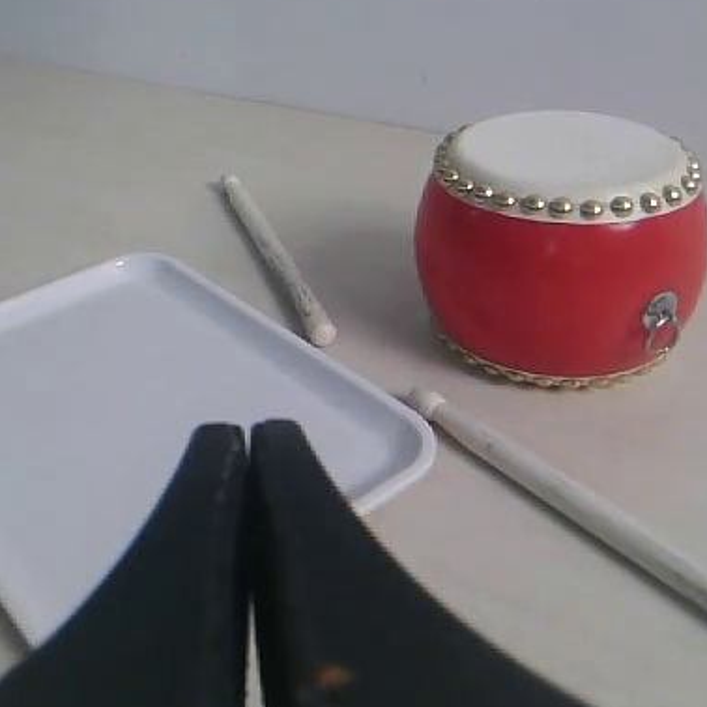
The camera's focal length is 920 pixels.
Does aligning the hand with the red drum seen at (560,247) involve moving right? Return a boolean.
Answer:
True
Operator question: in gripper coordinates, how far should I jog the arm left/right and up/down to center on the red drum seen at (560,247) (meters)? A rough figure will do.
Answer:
Right: 0.15 m, down: 0.07 m
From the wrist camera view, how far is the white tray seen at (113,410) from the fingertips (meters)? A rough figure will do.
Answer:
0.35 m
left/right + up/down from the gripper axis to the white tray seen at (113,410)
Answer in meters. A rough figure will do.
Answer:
Left: 0.06 m, down: 0.17 m
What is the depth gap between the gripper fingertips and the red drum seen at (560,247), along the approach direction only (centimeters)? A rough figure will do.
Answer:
28 cm
